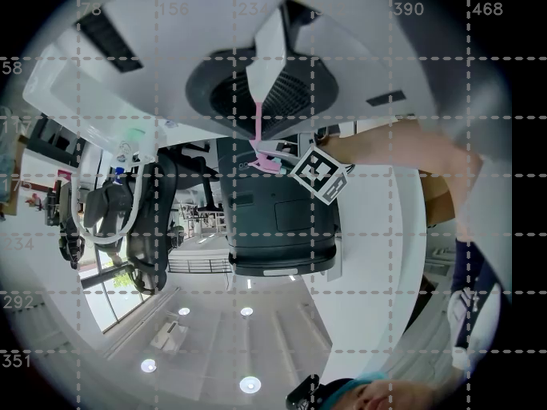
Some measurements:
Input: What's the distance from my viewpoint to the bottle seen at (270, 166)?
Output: 11.3 inches.
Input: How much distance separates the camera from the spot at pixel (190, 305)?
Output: 159.8 inches.
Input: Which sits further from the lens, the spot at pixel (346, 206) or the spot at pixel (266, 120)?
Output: The spot at pixel (346, 206).
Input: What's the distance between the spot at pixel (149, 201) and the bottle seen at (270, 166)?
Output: 27.1 inches.
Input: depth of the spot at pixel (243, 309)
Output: 145.0 inches.
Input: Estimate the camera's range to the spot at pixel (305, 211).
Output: 18.4 inches.
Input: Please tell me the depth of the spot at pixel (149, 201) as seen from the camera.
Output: 21.7 inches.
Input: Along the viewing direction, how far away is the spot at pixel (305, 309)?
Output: 138.0 inches.
